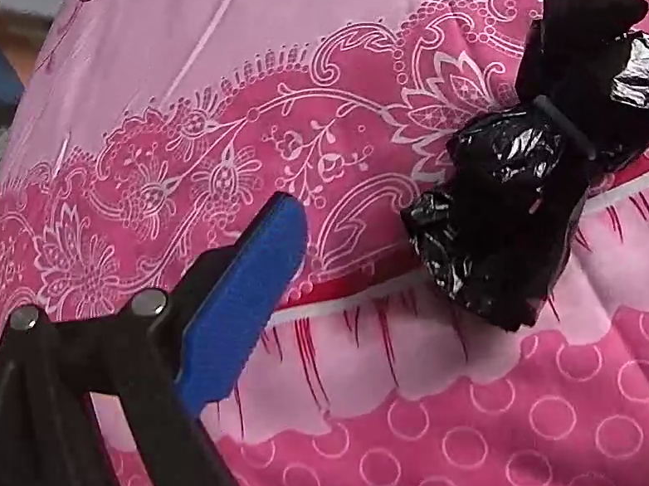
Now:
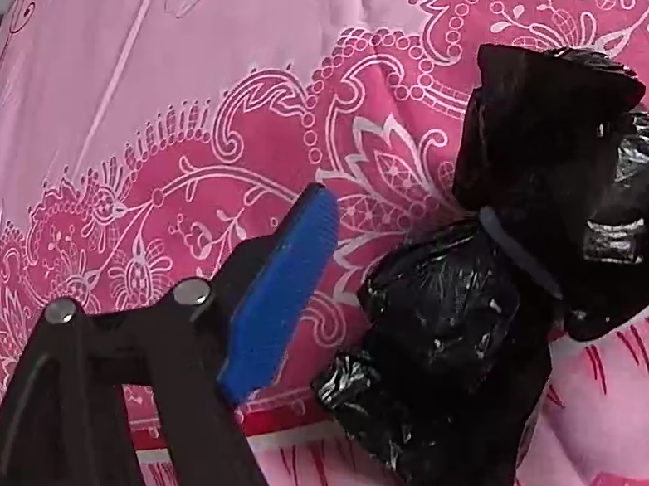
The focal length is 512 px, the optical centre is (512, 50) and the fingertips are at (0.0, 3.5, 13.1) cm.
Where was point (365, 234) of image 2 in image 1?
[439, 131]
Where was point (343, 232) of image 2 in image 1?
[421, 131]
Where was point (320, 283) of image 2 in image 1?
[400, 168]
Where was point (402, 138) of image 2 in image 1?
[472, 66]
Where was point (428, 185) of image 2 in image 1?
[490, 98]
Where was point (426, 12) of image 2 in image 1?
out of view
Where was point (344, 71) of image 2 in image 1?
[427, 22]
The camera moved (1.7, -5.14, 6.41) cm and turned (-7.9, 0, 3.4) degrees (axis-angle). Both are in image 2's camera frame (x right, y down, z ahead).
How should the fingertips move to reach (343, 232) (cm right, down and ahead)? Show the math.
Match in image 1: (421, 131)
Lens distortion: too large to triangulate
Estimated depth ≈ 15.0 cm
Right of the camera ≈ -5.4 cm
Down from the camera ≈ 5.8 cm
From the fingertips = (right, down, depth) - fingertips = (-5.4, 5.8, 15.0) - (0.0, 3.5, 13.1) = (-5.4, 2.3, 1.9) cm
Would closing now pinch that exact spot? no
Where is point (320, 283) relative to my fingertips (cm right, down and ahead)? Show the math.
Match in image 1: (400, 168)
Lens distortion: too large to triangulate
Estimated depth ≈ 14.1 cm
Right of the camera ≈ -6.1 cm
Down from the camera ≈ 7.3 cm
From the fingertips = (right, down, depth) - fingertips = (-6.1, 7.3, 14.1) - (0.0, 3.5, 13.1) = (-6.1, 3.8, 1.0) cm
Would closing now pinch that exact spot? no
